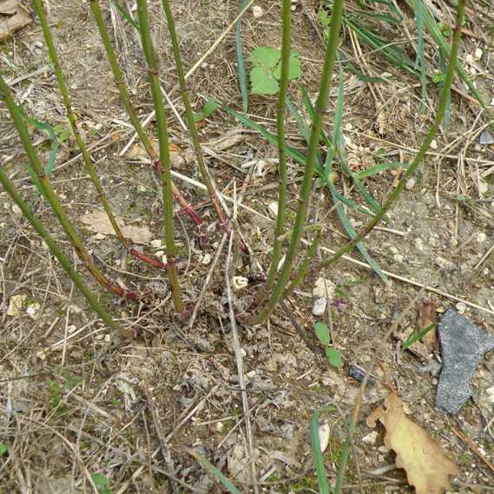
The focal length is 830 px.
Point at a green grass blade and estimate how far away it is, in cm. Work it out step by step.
Pixel: (359, 244)
Edge pixels: (330, 187), (385, 282)
Apparent size = sqrt((385 - 330)**2 + (282 - 187)**2) = 110 px
Physical size ~ 8.2 cm
Distance from the camera = focal length * physical size / apparent size = 830 * 8.2 / 110 = 61.9 cm
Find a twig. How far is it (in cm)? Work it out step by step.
Pixel: (238, 362)
Edge pixels: (235, 206), (256, 492)
Apparent size = sqrt((256 - 235)**2 + (492 - 206)**2) = 287 px
Physical size ~ 18.9 cm
Distance from the camera = focal length * physical size / apparent size = 830 * 18.9 / 287 = 54.7 cm
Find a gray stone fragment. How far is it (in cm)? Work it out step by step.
Pixel: (458, 358)
Edge pixels: (451, 413), (465, 318)
Apparent size = sqrt((465 - 451)**2 + (413 - 318)**2) = 96 px
Physical size ~ 6.8 cm
Distance from the camera = focal length * physical size / apparent size = 830 * 6.8 / 96 = 58.8 cm
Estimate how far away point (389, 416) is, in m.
0.54
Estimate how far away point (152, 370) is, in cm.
54.8
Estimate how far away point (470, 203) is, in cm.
65.6
